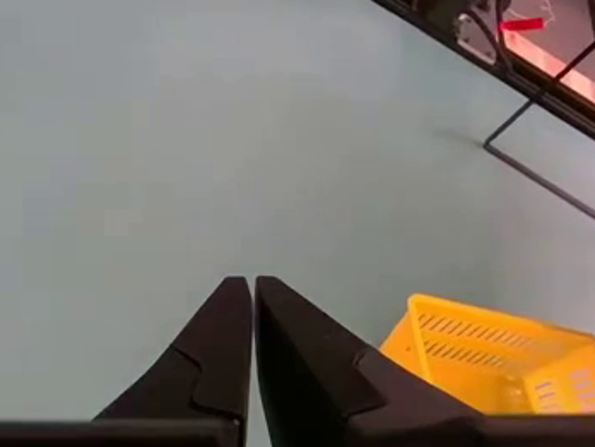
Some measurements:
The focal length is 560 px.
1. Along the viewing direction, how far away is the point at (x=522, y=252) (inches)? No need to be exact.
It's 21 in away.
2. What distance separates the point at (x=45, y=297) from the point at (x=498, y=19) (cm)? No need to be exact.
Close to 63 cm.
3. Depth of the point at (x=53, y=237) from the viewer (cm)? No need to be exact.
31 cm or so.
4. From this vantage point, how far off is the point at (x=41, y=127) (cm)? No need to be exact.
That's 35 cm.
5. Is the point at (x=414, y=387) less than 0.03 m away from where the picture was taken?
nope
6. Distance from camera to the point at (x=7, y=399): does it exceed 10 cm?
yep
